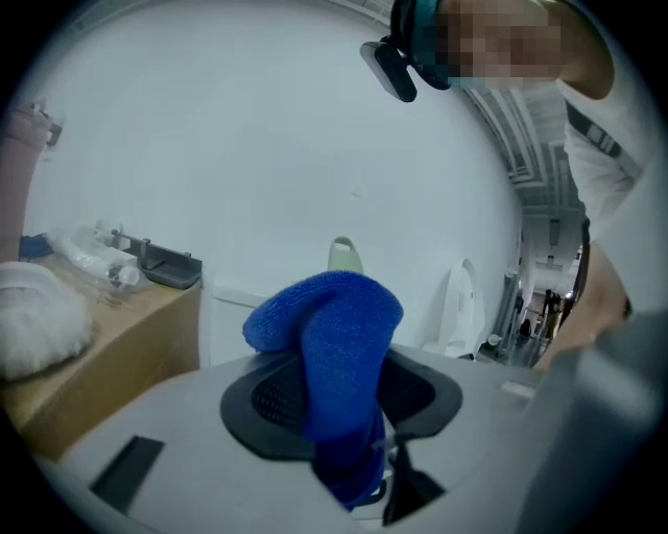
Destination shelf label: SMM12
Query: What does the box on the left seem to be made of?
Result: Brown cardboard
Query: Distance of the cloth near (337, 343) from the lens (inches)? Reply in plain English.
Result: The z-distance from the camera to the cloth near (337, 343) is 2.9 inches.
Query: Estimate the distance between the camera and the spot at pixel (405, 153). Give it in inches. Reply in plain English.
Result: The camera is separated from the spot at pixel (405, 153) by 22.9 inches.
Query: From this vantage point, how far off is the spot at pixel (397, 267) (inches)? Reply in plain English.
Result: The camera is separated from the spot at pixel (397, 267) by 25.0 inches.
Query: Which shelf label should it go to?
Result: Shelf SMM12
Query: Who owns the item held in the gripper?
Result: The photo can't show who owns it.
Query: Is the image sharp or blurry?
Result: Blurry
